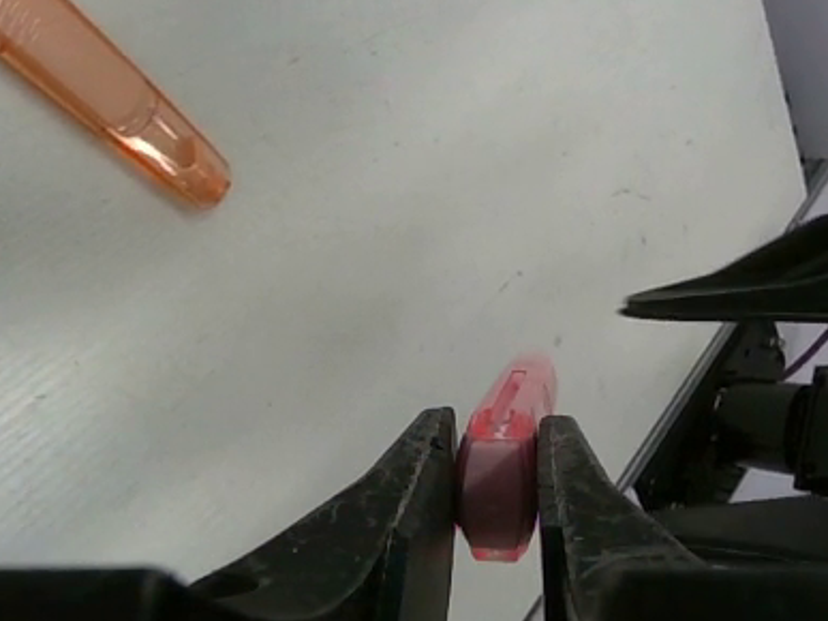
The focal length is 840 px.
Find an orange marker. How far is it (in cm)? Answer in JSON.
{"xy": [35, 28], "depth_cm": 24.2}
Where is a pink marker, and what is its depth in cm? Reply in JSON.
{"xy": [495, 512], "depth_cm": 12.9}
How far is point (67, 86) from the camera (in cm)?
25.0
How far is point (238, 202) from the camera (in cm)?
30.8
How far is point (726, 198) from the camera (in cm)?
59.2
